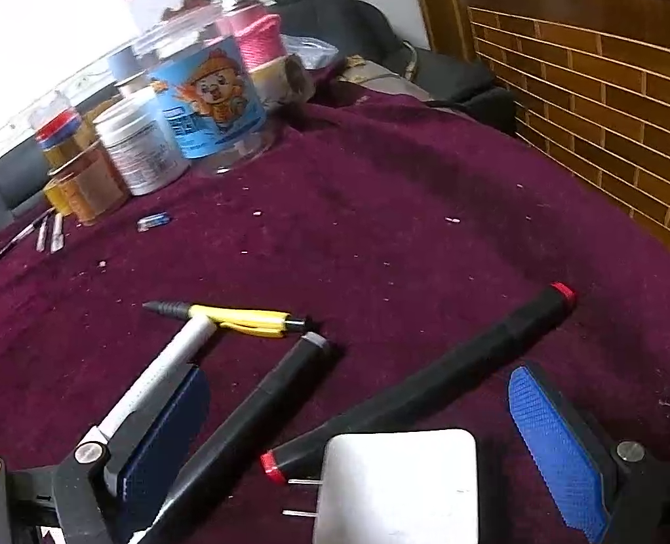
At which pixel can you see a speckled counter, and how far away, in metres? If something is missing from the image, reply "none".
none
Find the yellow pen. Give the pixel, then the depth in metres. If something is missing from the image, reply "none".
(241,320), 0.210 m
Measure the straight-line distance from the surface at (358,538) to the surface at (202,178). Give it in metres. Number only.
0.363
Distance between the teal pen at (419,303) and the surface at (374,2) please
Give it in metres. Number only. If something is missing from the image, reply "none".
none
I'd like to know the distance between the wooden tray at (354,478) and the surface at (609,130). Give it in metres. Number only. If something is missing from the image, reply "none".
none
